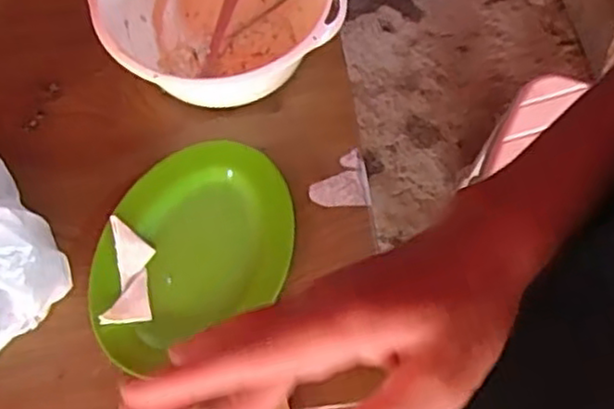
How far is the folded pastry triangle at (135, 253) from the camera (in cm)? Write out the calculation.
Edges: (111, 215), (124, 289)
Actual size: about 7.2 cm
Apparent size = sqrt((124 - 111)^2 + (289 - 215)^2) = 75 px
Focal length: about 700 px
Distance = focal length * actual size / apparent size = 700 * 7.2 / 75 = 67.2 cm
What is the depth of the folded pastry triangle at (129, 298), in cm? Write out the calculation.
Edges: (144, 267), (144, 322)
Actual size: about 5.0 cm
Apparent size = 322 - 267 = 55 px
Distance = focal length * actual size / apparent size = 700 * 5.0 / 55 = 63.6 cm
